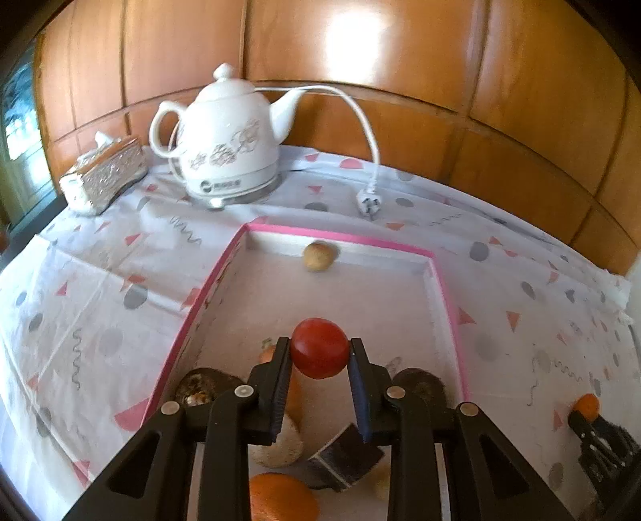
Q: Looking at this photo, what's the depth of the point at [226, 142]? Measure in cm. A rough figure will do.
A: about 25 cm
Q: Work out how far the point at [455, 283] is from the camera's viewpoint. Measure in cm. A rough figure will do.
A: about 24 cm
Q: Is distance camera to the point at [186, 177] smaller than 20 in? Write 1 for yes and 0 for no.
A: 1
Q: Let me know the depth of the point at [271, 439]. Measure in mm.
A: about 64 mm
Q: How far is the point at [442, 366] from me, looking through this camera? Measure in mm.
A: about 162 mm
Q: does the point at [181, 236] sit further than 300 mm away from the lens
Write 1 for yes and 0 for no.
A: 0
